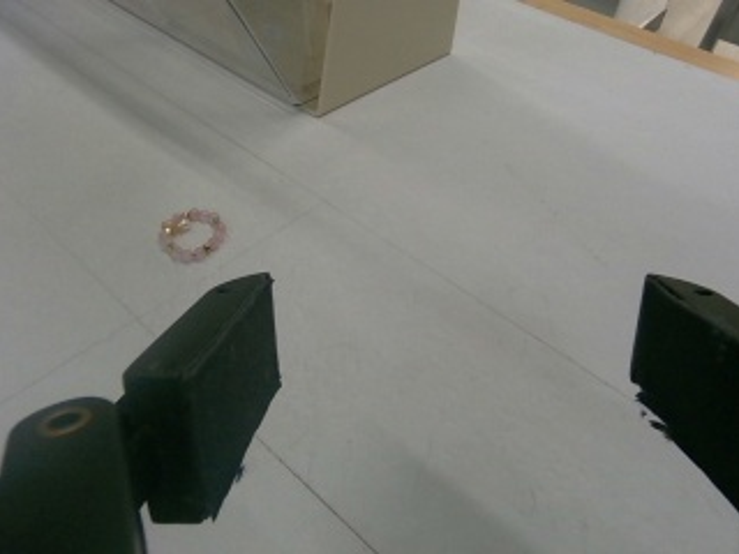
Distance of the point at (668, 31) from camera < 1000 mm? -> no
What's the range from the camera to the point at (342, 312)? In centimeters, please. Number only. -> 19.1
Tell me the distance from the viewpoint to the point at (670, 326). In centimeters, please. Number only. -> 8.1
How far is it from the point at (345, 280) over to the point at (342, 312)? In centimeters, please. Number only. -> 1.6
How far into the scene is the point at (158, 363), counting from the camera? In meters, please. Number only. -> 0.070
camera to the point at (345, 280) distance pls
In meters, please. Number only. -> 0.201
